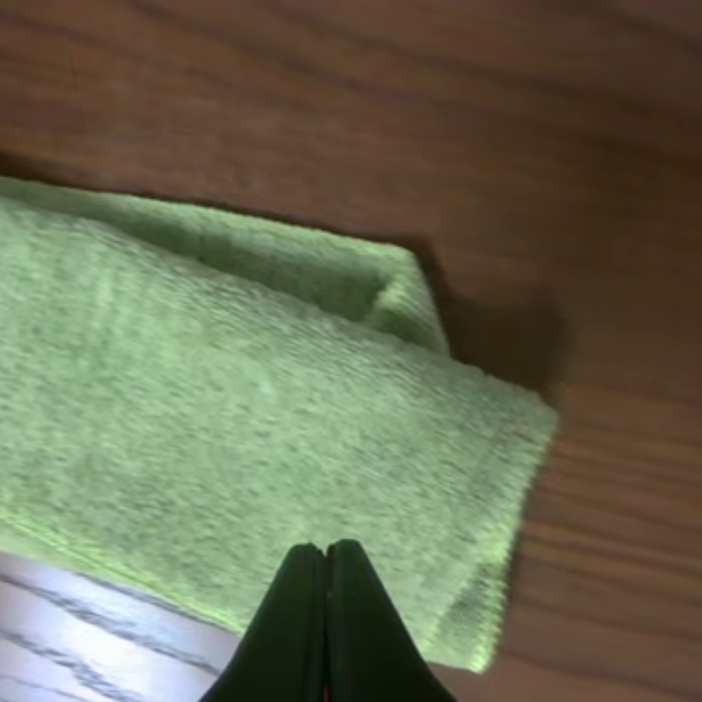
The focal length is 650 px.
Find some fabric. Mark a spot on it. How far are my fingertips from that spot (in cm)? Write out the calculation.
Where the fingertips would meet: at (314, 592), depth: about 9.5 cm
Fabric: at (126, 386), depth: about 18.3 cm
Ahead = object depth - fingertip depth = 18.3 - 9.5 = 8.8 cm
Right of the fingertips: about -5.4 cm
Down from the fingertips: about -2.6 cm
Total distance = sqrt(ahead^2 + right^2 + down^2) = sqrt(8.8^2 + (-5.4)^2 + (-2.6)^2) = 10.6 cm
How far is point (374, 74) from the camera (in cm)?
18.4
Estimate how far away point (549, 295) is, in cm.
18.4
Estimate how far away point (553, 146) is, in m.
0.18
